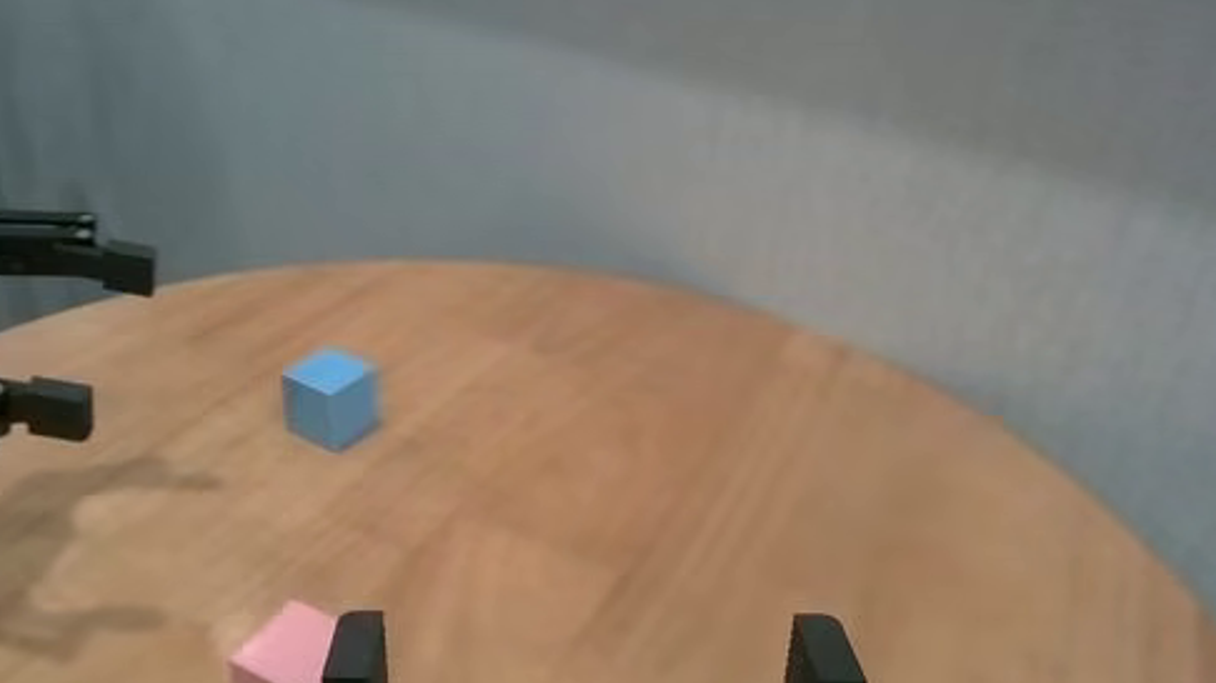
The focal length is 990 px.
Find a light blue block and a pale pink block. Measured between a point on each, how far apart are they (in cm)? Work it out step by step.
Light blue block: at (331, 389), depth ~ 42.5 cm
Pale pink block: at (276, 674), depth ~ 28.8 cm
Gap in the image plane ~ 8.3 cm
Depth gap = 42.5 - 28.8 = 13.7 cm
Distance = sqrt(gap in the image plane**2 + depth gap**2) = sqrt(8.3**2 + 13.7**2) = 16.0 cm
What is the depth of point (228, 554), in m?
0.376
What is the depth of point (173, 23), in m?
0.907
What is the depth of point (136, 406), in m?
0.463
